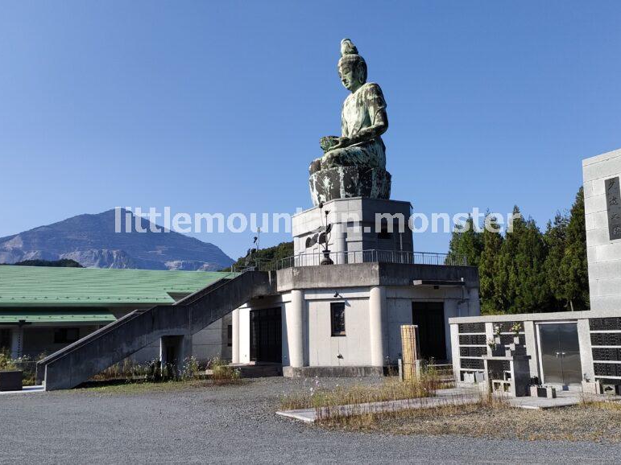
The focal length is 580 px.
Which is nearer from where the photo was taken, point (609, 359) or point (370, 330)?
point (609, 359)

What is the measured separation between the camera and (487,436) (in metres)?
10.1

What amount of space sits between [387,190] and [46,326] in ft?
58.7

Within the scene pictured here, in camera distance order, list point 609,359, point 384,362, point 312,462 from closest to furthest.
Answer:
point 312,462
point 609,359
point 384,362

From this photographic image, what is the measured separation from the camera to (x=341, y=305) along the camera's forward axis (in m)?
25.0

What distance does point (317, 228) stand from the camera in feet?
95.0

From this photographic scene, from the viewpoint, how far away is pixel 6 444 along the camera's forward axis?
406 inches

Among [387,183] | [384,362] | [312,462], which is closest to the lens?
[312,462]

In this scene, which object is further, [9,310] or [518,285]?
[518,285]

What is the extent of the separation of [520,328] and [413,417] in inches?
263

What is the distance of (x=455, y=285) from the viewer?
26.4 metres

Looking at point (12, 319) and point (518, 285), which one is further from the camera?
point (518, 285)

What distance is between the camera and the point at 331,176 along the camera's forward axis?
1139 inches

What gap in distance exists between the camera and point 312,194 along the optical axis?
3036cm

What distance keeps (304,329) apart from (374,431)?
46.8ft

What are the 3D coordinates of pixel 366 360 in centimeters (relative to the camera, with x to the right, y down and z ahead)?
(238, 538, 2420)

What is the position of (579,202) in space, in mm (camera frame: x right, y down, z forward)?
(19656, -2206, 41743)

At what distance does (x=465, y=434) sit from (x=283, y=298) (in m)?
17.1

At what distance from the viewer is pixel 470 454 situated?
8.76m

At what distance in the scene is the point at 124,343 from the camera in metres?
22.5

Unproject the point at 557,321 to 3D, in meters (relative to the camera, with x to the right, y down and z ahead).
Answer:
(7.13, 2.57, 16.49)

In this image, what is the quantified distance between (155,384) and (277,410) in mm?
9578

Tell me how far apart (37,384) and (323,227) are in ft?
45.9
